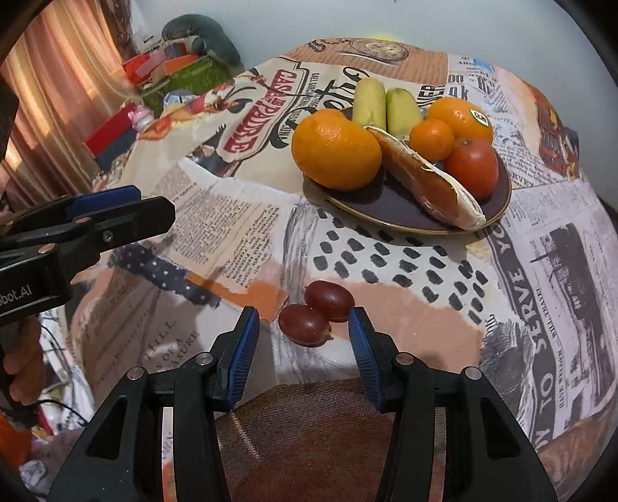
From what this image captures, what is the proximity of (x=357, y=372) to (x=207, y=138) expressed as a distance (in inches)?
11.90

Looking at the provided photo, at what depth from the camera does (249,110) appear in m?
0.276

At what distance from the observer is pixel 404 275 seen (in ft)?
0.441

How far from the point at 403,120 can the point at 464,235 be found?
111 mm

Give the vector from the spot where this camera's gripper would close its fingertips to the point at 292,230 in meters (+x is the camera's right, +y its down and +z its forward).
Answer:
(-0.008, -0.054, 0.038)

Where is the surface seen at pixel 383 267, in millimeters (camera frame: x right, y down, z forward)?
(50, 7, 141)

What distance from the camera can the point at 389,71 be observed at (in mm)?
319

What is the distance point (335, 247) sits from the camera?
15.6 cm

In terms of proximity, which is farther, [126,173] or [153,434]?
[126,173]

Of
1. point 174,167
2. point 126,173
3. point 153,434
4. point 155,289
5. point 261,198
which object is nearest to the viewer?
point 153,434

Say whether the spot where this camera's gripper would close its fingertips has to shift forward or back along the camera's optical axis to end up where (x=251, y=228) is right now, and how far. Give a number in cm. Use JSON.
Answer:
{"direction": "forward", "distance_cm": 4.7}

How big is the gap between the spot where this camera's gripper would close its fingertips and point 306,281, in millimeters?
26

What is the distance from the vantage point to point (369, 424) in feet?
0.303

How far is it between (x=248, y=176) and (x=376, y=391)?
0.202 m

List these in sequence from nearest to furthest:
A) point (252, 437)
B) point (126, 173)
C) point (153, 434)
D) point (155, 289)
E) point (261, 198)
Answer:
point (153, 434), point (252, 437), point (155, 289), point (261, 198), point (126, 173)

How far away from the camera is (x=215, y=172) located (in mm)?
230

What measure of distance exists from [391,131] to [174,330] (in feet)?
0.733

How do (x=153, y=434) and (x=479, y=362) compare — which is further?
(x=479, y=362)

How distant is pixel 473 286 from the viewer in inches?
4.80

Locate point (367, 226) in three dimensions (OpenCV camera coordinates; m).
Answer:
(0.046, -0.020, 0.162)

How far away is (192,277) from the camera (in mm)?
159

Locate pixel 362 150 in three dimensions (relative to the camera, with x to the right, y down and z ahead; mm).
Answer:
(37, -64, 132)

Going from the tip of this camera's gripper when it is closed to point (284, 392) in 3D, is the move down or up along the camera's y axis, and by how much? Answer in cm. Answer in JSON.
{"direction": "down", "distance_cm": 3.3}

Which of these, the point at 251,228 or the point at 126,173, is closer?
the point at 251,228

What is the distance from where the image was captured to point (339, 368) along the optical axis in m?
0.111

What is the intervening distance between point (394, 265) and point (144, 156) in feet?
1.149

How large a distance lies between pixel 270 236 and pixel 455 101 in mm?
203
